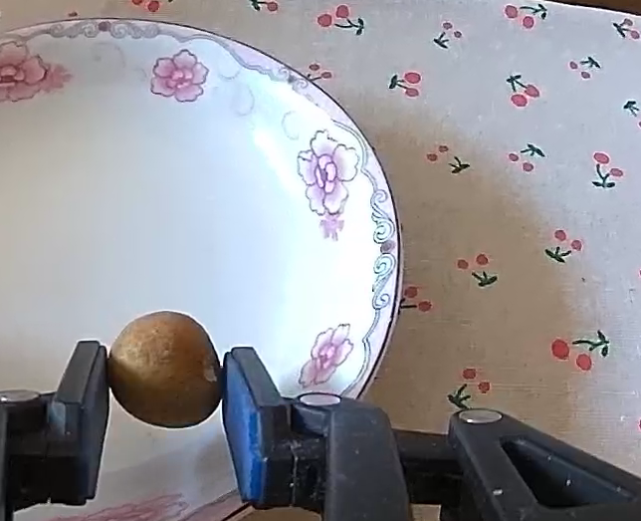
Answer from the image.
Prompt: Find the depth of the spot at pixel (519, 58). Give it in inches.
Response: approx. 11.5 in

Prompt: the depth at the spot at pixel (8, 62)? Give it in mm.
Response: approx. 237 mm

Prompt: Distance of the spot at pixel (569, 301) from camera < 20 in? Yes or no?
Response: yes

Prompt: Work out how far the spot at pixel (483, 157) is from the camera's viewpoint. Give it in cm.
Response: approx. 26.1 cm

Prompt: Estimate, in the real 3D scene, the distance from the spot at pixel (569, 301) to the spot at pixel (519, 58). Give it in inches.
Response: approx. 4.6 in

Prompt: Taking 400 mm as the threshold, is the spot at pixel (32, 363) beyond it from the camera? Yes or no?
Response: no

